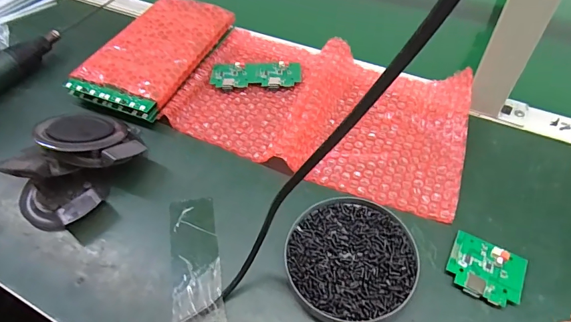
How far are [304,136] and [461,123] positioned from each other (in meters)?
0.17

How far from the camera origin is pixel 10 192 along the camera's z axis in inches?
16.48

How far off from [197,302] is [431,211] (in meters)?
0.23

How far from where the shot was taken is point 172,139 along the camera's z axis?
0.46m

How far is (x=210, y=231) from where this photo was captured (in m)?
0.38

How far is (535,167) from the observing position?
410mm

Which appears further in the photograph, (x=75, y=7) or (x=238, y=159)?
(x=75, y=7)

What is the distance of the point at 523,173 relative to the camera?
406 millimetres

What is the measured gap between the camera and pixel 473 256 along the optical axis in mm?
345

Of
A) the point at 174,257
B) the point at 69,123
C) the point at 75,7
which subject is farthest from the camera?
the point at 75,7

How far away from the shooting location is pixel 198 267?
356 millimetres

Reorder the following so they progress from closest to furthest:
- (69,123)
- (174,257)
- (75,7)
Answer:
(174,257)
(69,123)
(75,7)

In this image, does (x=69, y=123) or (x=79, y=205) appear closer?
(x=79, y=205)

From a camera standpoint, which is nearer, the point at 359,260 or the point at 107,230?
the point at 359,260

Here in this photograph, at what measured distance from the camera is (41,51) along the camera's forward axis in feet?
1.78

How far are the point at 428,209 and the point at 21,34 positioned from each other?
65.6 cm

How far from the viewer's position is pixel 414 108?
0.46 m

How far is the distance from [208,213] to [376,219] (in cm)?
16.6

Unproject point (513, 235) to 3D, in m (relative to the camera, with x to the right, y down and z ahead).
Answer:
(0.215, 0.071, 0.366)

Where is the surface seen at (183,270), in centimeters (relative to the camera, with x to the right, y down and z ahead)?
(-9.3, 10.0, 35.4)

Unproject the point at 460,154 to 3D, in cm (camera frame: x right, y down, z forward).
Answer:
(18.3, -0.7, 40.6)

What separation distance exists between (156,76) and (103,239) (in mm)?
201

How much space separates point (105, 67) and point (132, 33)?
0.08m
